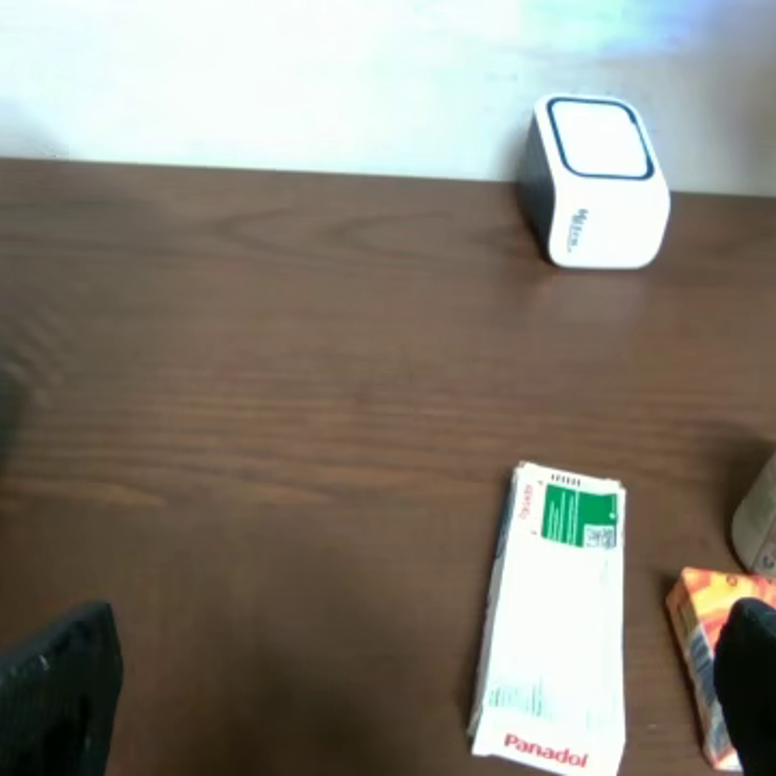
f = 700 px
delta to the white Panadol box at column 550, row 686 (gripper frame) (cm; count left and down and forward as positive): (-5, 14, 11)
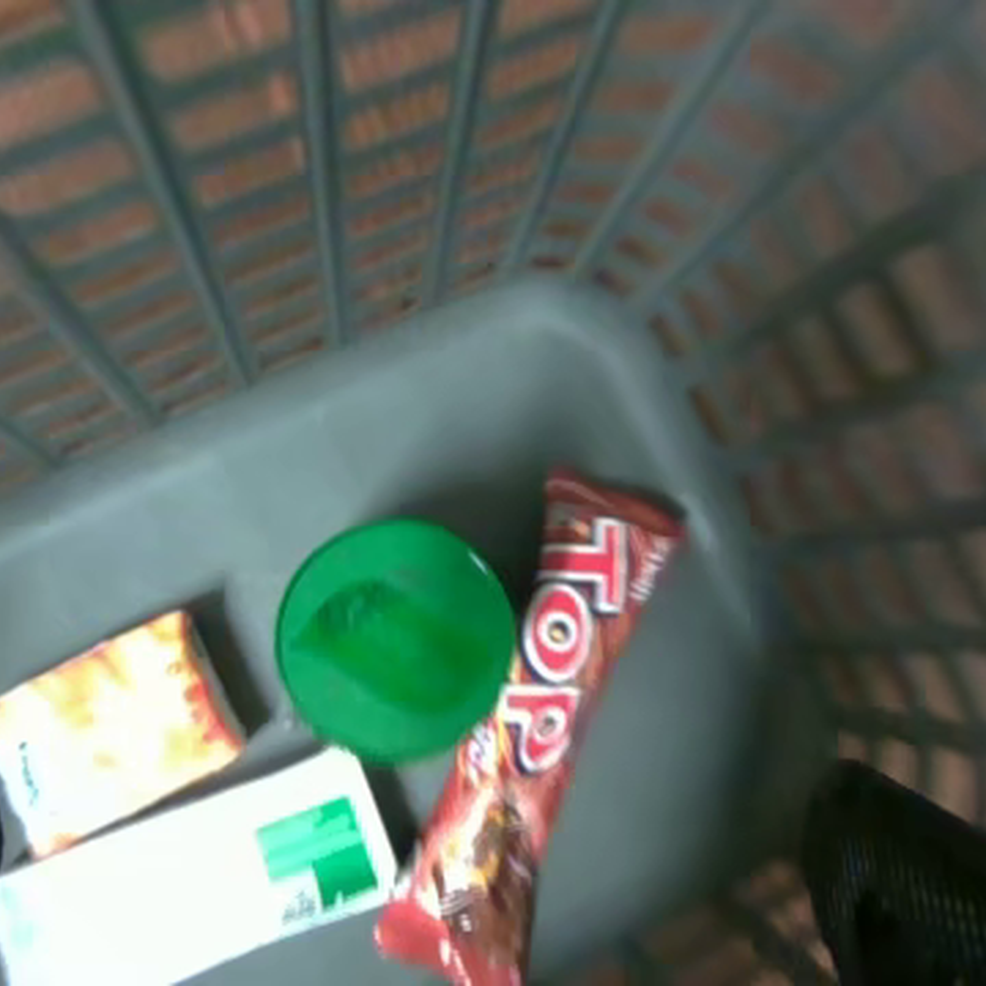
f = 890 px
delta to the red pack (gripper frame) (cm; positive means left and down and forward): (-2, 19, 14)
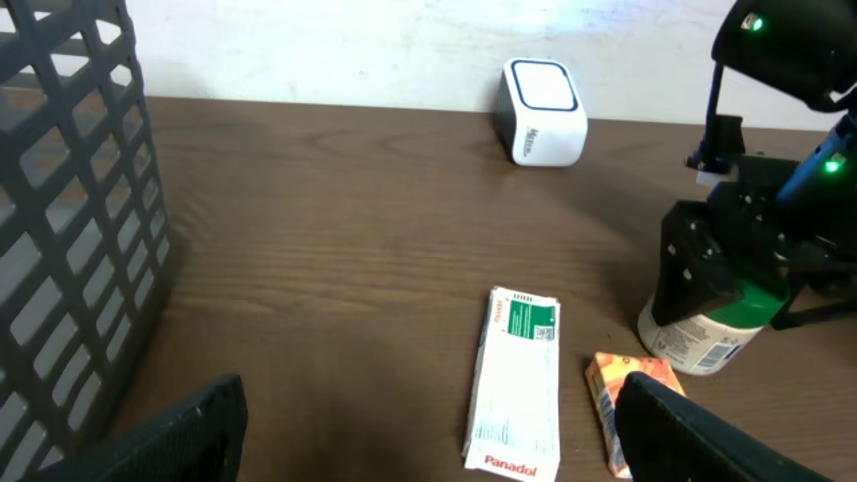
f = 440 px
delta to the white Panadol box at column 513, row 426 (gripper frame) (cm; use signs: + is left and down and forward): (-5, 14, 11)
